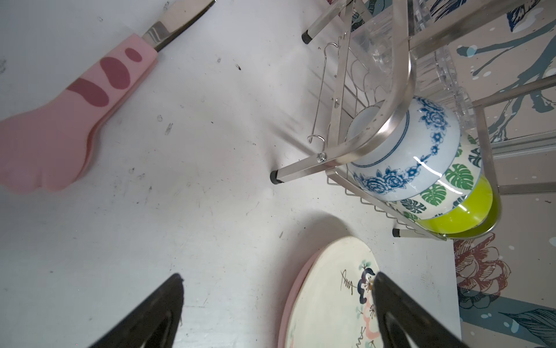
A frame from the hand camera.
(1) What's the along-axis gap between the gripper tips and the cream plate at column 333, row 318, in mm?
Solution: 79 mm
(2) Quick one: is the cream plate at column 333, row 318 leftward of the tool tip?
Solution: No
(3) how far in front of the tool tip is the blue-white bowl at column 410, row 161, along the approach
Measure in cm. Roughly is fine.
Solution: 10 cm
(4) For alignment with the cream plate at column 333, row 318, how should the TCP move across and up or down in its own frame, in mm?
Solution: 72 mm right, 179 mm down
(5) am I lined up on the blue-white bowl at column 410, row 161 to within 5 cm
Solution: No
